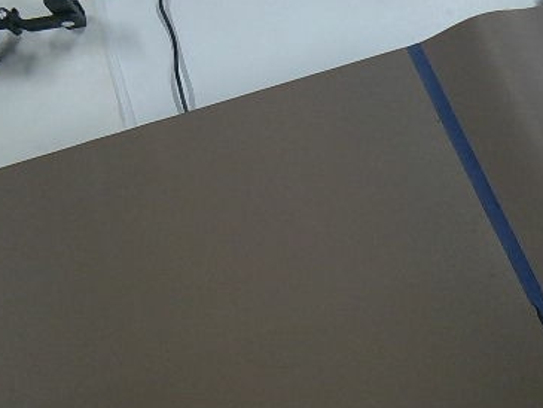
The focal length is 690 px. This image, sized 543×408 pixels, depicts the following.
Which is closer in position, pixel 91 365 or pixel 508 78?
pixel 91 365

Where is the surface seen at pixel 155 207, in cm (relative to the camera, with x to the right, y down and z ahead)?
(-7.6, 0.3, 45.2)

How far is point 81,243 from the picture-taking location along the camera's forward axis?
0.444 metres

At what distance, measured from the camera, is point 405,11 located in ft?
2.091

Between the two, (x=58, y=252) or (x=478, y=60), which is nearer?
(x=58, y=252)

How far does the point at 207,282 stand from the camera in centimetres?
42.9

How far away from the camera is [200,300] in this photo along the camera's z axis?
0.424m

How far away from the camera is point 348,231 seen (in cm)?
43.7

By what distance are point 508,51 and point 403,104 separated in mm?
84

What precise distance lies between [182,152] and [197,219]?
0.165ft

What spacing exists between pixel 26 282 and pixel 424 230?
0.832 feet

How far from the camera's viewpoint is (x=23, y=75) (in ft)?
2.053

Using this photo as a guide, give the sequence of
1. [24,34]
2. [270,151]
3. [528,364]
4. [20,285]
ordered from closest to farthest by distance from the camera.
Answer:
[528,364] → [20,285] → [270,151] → [24,34]

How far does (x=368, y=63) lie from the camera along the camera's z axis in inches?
19.25

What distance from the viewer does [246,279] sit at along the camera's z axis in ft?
1.403

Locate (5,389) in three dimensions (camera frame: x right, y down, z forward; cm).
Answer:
(-15.9, 11.1, 40.6)

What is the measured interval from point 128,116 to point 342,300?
283mm

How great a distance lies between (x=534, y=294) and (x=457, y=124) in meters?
0.123

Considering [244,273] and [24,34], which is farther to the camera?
[24,34]

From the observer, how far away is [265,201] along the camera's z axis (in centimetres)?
44.9

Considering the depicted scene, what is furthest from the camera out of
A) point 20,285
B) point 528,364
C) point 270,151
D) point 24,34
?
point 24,34

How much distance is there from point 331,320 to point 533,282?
0.408 ft

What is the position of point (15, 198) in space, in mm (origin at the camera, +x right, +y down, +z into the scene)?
(-170, -3, 459)
